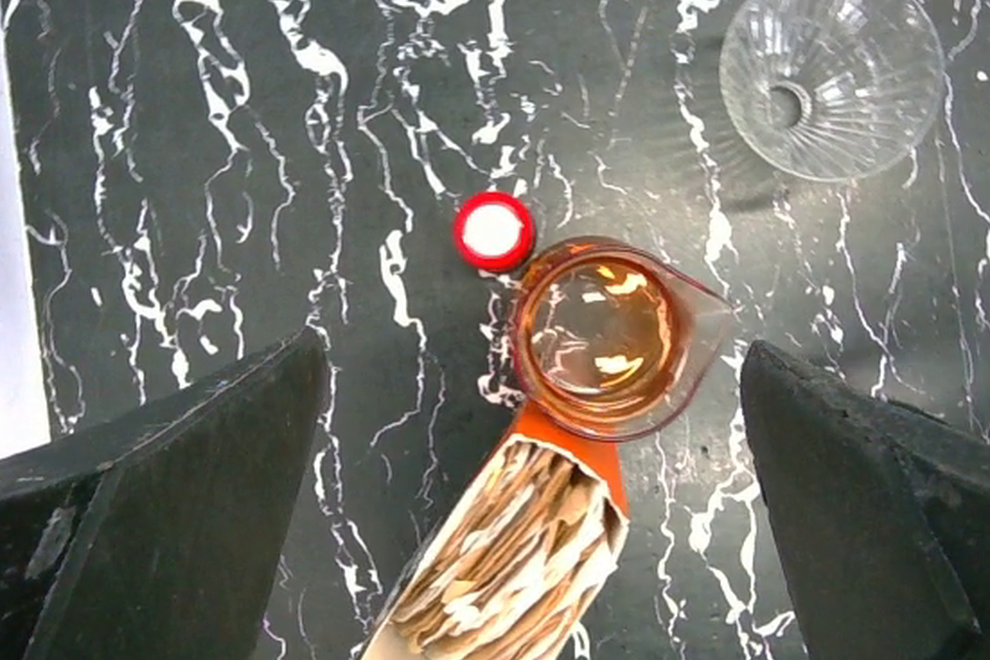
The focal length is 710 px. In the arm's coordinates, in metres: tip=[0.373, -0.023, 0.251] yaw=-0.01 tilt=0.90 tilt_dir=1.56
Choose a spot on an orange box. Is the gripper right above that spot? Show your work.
Orange box: at (507, 621)
Spot straight below the gripper: (533, 317)
Offset right in the image ≈ -0.009 m
Offset up in the image ≈ -0.111 m
Image right, in the arm's axes = (cos(yaw), sin(yaw)) = (cos(-0.01), sin(-0.01)) = (1.000, -0.010)
Image up, in the arm's axes = (-sin(yaw), cos(yaw)) = (0.010, 1.000)
Move = offset right * image right + offset up * image up = -0.009 * (1.000, -0.010) + (-0.111) * (0.010, 1.000) = (-0.010, -0.111) m
Goal = tip + move = (0.373, -0.023) + (-0.010, -0.111) = (0.363, -0.134) m
Length of the move = sqrt((-0.010)^2 + (-0.111)^2) = 0.111 m
Lined up (within 0.02 m)? 0.111 >= 0.02, so no
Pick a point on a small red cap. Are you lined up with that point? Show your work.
Small red cap: at (496, 222)
Spot straight below the gripper: (533, 317)
Offset right in the image ≈ -0.016 m
Offset up in the image ≈ 0.041 m
Image right, in the arm's axes = (cos(yaw), sin(yaw)) = (cos(-0.01), sin(-0.01)) = (1.000, -0.010)
Image up, in the arm's axes = (-sin(yaw), cos(yaw)) = (0.010, 1.000)
Move = offset right * image right + offset up * image up = -0.016 * (1.000, -0.010) + 0.041 * (0.010, 1.000) = (-0.016, 0.041) m
Goal = tip + move = (0.373, -0.023) + (-0.016, 0.041) = (0.357, 0.018) m
Length of the move = sqrt((-0.016)^2 + 0.041^2) = 0.044 m
Lined up (within 0.02 m)? 0.044 >= 0.02, so no
